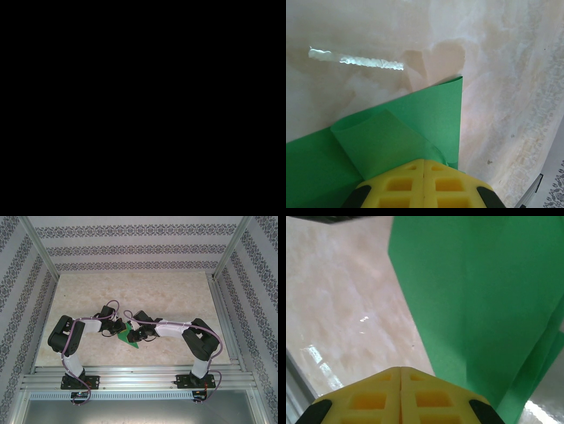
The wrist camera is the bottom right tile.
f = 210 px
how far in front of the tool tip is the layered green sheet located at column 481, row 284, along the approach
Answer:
2.5 centimeters
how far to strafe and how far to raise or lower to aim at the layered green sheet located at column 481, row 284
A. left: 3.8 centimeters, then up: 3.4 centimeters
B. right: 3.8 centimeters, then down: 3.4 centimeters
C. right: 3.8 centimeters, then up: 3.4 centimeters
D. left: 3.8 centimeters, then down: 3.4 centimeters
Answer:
C.
